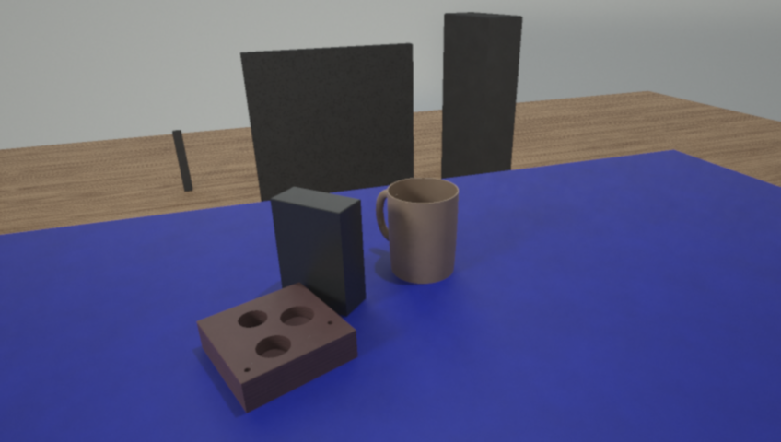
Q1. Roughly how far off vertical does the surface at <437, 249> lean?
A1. 2 deg

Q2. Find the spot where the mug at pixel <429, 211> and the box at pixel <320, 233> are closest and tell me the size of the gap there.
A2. 0.052 meters

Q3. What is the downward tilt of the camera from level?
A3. 25 deg

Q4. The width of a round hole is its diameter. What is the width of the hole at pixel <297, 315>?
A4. 0.031 meters

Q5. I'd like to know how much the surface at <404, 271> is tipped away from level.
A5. 86 deg

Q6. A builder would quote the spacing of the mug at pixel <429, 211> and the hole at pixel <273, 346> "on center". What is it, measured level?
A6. 0.225 meters

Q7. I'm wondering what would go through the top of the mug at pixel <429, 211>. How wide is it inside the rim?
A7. 0.076 meters

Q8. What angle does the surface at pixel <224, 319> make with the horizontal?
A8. 0 deg

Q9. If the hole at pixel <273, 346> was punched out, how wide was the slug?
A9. 0.030 meters

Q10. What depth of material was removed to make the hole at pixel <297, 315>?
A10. 0.012 meters

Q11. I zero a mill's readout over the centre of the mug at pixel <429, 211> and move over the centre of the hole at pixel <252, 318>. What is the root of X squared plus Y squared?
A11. 0.214 meters

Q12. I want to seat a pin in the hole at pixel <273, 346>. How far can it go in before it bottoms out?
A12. 0.014 meters

